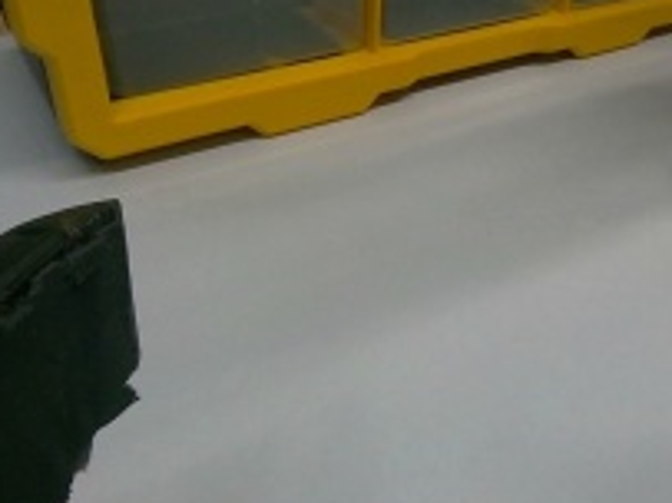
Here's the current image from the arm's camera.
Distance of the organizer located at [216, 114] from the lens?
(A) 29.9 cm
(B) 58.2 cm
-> A
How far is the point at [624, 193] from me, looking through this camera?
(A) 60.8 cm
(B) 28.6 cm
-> B
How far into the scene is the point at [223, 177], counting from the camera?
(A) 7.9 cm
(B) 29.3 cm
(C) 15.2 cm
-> B
